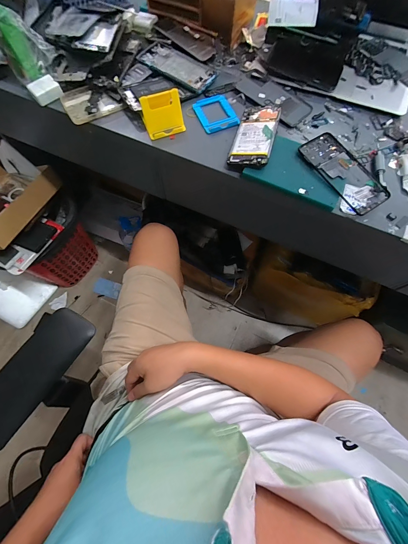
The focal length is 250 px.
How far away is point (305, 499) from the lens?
181 millimetres

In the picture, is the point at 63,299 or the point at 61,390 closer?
the point at 61,390

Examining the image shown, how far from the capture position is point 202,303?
3.645ft

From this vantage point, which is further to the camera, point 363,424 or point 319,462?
point 363,424

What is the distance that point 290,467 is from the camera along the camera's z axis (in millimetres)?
217

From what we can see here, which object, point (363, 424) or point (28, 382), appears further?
point (28, 382)

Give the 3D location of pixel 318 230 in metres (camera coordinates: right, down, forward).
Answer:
(0.233, -0.085, 0.519)

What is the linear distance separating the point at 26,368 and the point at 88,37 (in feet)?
2.106

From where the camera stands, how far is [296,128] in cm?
50.6

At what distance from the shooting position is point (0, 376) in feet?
1.415

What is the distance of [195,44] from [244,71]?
12.0 centimetres

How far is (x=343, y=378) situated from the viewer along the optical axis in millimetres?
537

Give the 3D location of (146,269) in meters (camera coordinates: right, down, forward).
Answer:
(-0.134, -0.005, 0.591)

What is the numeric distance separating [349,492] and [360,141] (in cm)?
55.3

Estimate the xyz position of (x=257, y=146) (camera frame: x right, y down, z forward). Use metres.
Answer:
(0.094, -0.222, 0.449)

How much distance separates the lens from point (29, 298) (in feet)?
3.543

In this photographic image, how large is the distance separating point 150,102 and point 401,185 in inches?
18.55

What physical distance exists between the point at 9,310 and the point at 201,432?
43.74 inches

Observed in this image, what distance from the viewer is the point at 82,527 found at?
0.163 meters

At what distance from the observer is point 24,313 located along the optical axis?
42.01 inches

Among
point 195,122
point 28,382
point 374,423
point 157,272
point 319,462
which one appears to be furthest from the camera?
point 157,272

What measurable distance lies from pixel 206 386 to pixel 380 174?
48.2 cm

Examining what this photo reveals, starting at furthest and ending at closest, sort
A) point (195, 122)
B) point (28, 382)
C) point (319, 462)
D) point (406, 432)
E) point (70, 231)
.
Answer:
point (406, 432), point (70, 231), point (195, 122), point (28, 382), point (319, 462)
